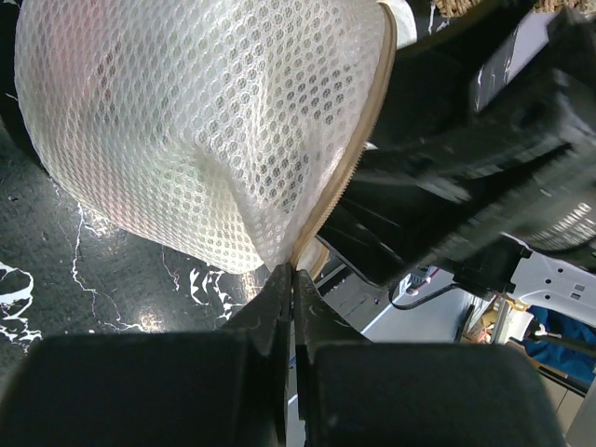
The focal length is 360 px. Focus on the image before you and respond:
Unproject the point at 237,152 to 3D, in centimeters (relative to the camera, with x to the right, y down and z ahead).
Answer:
(-2.2, -2.7, 12.9)

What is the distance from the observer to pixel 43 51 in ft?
0.481

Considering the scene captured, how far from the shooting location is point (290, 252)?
0.136 m

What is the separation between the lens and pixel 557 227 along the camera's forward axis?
0.137 metres

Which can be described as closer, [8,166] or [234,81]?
[234,81]

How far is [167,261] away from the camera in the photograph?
0.261m

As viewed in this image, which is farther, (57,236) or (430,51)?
(57,236)

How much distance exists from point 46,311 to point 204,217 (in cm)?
13.6

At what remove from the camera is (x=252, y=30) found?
0.403 ft

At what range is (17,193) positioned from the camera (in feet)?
0.603

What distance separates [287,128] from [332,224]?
0.051 m

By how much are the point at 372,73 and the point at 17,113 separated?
0.553 ft

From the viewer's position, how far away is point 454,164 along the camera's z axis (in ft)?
0.356

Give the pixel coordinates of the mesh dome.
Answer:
(196, 130)

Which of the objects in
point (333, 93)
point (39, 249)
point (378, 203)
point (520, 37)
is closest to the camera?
point (333, 93)

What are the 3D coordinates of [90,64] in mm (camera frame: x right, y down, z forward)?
(-81, -63, 140)

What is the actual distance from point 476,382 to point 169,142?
0.131 metres

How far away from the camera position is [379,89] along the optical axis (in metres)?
0.125
